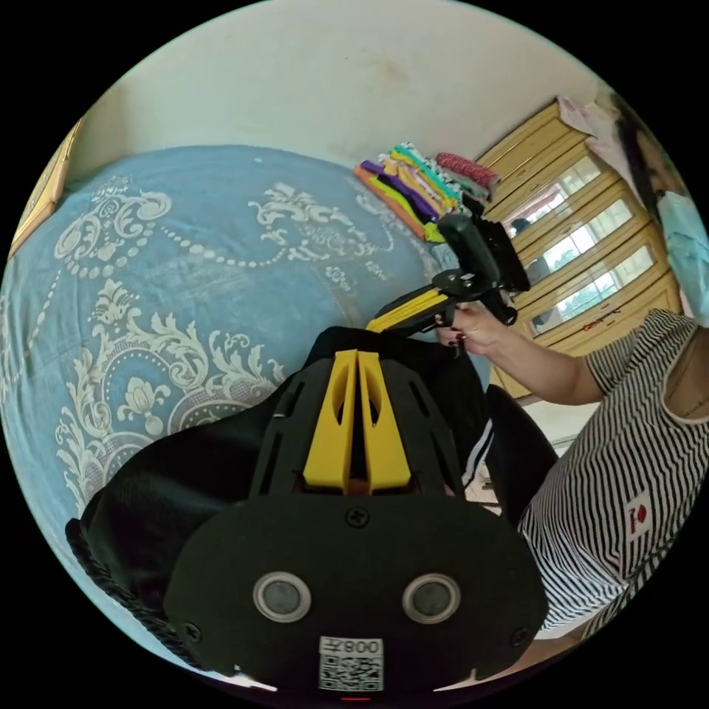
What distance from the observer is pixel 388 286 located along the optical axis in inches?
19.92

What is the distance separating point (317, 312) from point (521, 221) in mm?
2144

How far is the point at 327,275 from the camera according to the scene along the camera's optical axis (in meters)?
0.404

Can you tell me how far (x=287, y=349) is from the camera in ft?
0.969

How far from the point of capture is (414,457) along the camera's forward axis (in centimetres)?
6.8

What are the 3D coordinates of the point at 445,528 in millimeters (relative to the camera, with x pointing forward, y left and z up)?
(43, -25, -46)

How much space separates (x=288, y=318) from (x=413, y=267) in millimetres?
513

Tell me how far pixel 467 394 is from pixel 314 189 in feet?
2.496

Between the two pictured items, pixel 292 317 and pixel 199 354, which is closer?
pixel 199 354

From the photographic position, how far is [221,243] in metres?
0.291

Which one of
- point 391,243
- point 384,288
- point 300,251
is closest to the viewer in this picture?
point 300,251

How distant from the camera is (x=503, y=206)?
4.013 feet

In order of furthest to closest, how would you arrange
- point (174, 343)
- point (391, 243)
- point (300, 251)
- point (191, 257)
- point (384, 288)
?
point (391, 243) > point (384, 288) > point (300, 251) > point (191, 257) > point (174, 343)

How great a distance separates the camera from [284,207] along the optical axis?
42.0 centimetres

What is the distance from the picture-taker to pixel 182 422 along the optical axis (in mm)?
183

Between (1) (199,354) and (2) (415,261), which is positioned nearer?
(1) (199,354)

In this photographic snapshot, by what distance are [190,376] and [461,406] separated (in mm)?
496

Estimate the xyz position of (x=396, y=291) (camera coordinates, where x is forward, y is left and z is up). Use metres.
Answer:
(0.517, -0.103, 0.181)

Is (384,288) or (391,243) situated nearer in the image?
(384,288)

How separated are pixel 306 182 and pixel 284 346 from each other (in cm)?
62.4

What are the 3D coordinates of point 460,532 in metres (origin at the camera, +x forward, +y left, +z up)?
(0.042, -0.029, -0.048)

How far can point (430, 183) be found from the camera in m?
0.676

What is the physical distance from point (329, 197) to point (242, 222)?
0.373 metres
